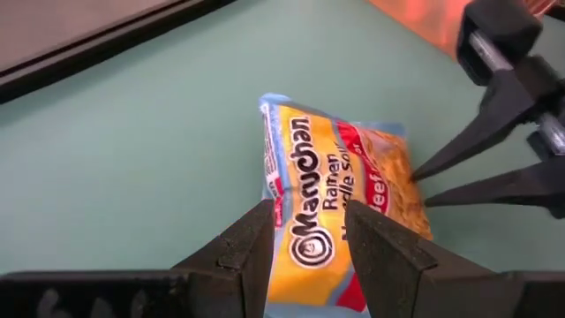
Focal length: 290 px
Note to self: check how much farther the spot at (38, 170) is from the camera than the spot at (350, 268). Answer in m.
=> 0.052 m
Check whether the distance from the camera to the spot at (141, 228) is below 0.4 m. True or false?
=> True
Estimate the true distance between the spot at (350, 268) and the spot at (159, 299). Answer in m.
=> 0.114 m
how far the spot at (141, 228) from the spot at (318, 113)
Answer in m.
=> 0.133 m
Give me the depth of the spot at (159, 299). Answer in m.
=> 0.036 m
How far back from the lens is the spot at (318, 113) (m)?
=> 0.187 m
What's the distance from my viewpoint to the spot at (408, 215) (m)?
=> 0.172 m
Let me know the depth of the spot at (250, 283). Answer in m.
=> 0.067 m
